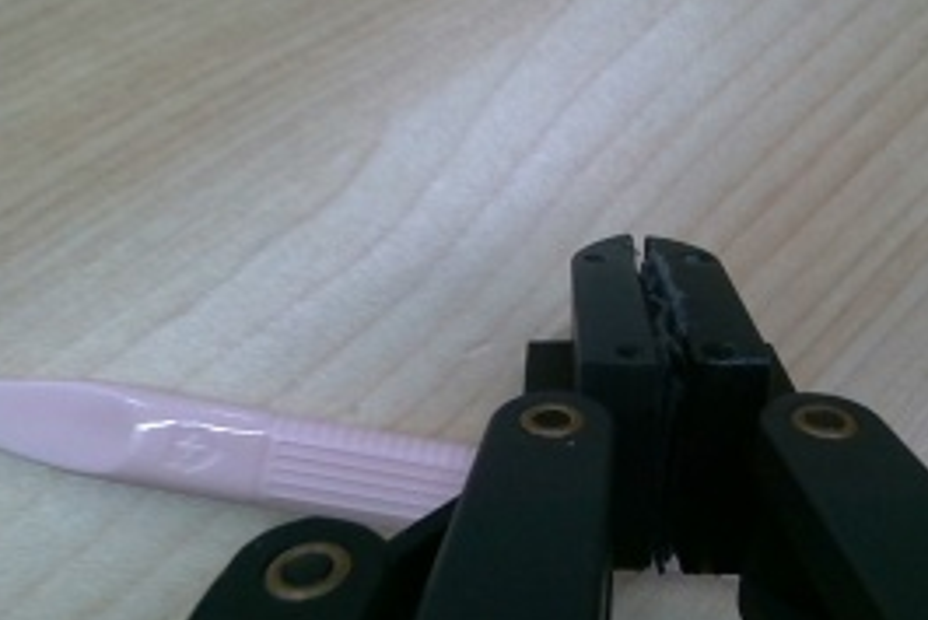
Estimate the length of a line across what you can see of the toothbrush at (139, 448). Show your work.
Real size ≈ 1.2 cm
Opposite edges: (134, 480), (150, 391)
Size in the image = √((150 - 134)² + (480 - 391)²) = 90 px
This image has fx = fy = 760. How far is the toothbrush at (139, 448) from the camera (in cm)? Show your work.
Distance from the camera = focal length · real size / size in the image = 760 · 1.2 / 90 = 10.1 cm
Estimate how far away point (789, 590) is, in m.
0.073
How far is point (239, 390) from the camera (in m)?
0.108
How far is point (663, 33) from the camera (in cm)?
13.2
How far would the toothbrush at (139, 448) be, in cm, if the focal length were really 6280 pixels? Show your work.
Distance from the camera = focal length · real size / size in the image = 6280 · 1.2 / 90 = 83.7 cm
